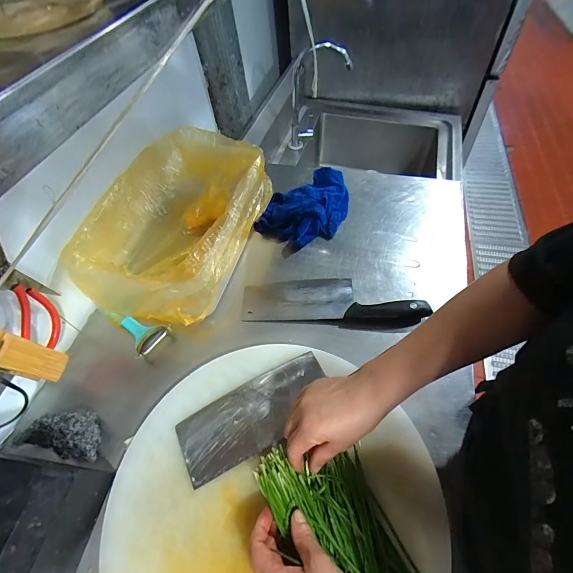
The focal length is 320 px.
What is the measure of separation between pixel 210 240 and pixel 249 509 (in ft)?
1.10

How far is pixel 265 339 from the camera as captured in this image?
49.5cm

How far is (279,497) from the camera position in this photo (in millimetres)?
330

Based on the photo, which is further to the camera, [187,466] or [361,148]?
[361,148]

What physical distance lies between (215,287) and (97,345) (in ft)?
0.89

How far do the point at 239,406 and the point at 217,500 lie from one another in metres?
0.10

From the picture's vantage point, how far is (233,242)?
524mm

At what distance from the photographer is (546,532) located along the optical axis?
0.19 meters

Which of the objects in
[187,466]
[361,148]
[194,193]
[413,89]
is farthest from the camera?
[361,148]

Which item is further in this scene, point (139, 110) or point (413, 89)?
point (413, 89)

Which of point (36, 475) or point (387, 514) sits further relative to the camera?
point (387, 514)

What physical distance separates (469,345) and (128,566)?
1.342 ft

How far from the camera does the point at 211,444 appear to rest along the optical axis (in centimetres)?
39.4

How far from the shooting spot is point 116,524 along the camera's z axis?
0.35 meters

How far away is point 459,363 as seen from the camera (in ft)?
1.04

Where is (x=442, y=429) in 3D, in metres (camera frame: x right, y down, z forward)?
(0.197, 0.181, 0.404)

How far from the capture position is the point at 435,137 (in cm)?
115.2

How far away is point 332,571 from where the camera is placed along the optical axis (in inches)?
10.39

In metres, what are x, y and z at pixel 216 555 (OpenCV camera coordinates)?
(-0.072, 0.277, 0.330)

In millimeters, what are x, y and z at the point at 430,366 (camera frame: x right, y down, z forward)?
(139, 77, 308)

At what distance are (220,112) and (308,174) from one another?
1.088ft

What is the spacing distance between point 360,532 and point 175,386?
277mm

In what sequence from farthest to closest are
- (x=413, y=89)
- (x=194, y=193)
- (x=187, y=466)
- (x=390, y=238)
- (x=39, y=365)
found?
(x=413, y=89)
(x=194, y=193)
(x=390, y=238)
(x=187, y=466)
(x=39, y=365)
